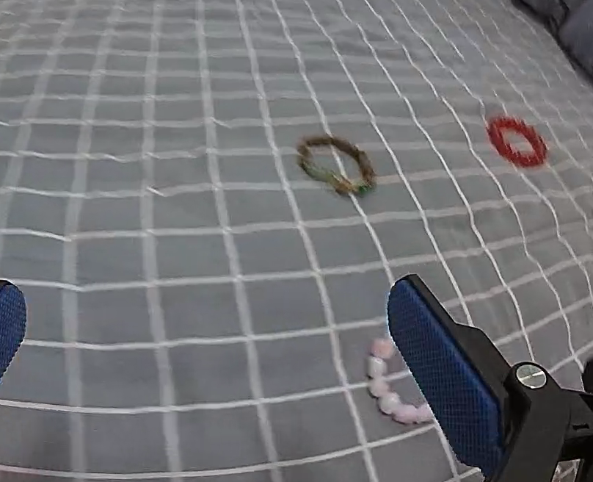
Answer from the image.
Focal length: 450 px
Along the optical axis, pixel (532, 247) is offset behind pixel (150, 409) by 0.131m.
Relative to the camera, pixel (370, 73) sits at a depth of 0.459m.
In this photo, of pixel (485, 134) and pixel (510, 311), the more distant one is pixel (485, 134).
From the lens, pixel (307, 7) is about 0.532m away.
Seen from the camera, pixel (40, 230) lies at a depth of 0.254m.
